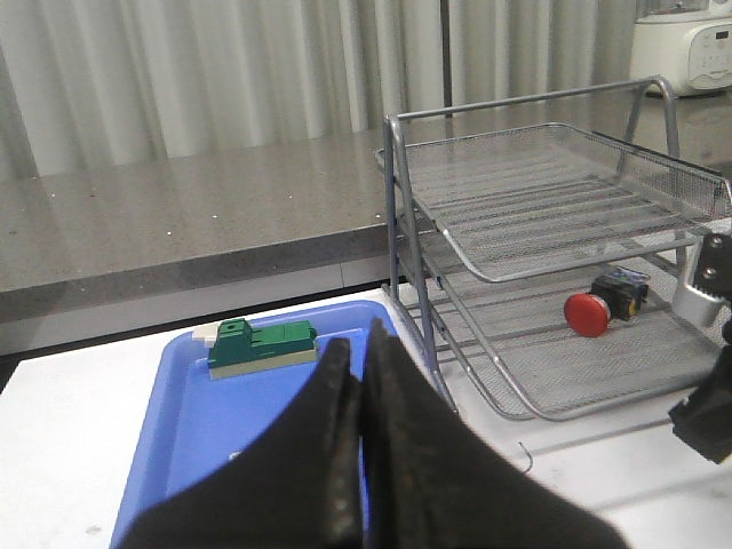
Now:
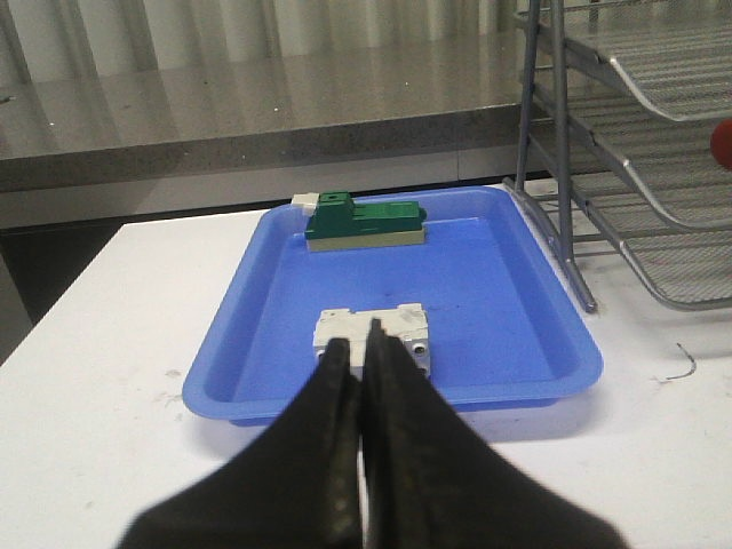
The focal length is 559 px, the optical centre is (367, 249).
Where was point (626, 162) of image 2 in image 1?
[463, 311]
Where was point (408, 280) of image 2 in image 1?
hidden
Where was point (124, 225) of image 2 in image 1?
[20, 364]
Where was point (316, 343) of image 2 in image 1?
hidden
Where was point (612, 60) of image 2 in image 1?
[445, 231]
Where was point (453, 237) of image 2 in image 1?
hidden
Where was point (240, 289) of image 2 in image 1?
[151, 435]
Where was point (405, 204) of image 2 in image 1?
[297, 325]
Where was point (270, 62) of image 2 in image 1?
[157, 166]
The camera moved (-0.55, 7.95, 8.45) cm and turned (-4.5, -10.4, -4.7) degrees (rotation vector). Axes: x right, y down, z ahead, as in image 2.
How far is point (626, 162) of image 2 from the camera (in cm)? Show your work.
Same point in image 1: (463, 311)
Lens distortion: small
Corrected for the turn = (463, 311) rotated by (4.5, 10.4, 4.7) degrees = (567, 281)
Parallax in y = 281 - 162 = 119 px
Pixels from centre = 281 - 249 = 32 px
Depth = (focal length * move down - pixels from centre * move ahead) / parallax = (559 * 7.95 - 32 * 8.45) / 119 = (4444.05 - 270.4) / 119 = 4173.65 / 119 = 35.1 cm
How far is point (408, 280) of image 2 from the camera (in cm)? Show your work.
Same point in image 1: hidden, so can't triangulate
Depth by eye: about 49.6 cm
